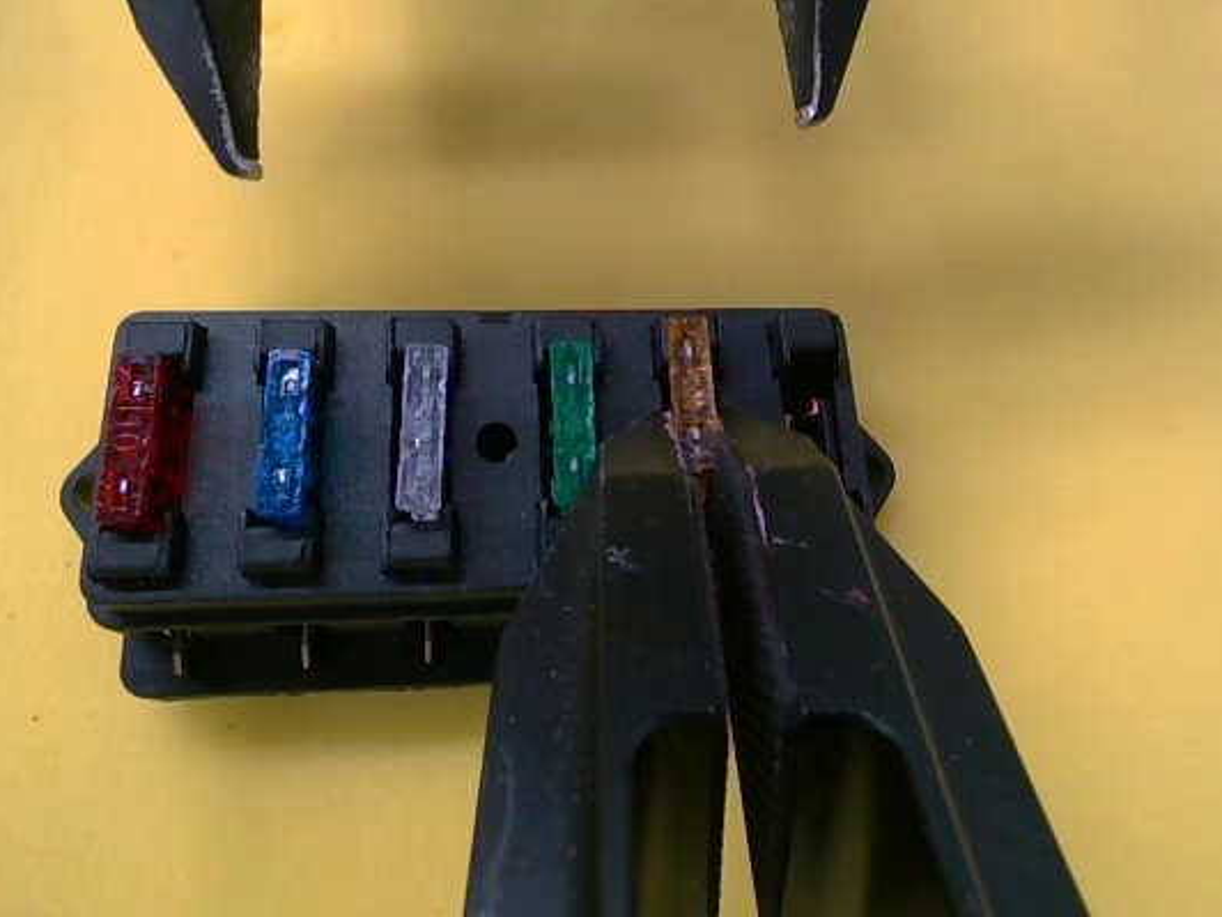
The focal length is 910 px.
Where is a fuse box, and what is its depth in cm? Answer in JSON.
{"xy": [320, 502], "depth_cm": 9.9}
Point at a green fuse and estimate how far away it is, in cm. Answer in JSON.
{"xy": [570, 359], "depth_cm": 10.5}
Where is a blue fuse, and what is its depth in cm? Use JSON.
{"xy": [288, 387], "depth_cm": 10.0}
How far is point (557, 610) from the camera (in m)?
0.07
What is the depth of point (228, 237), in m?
0.14
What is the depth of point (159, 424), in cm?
9.9
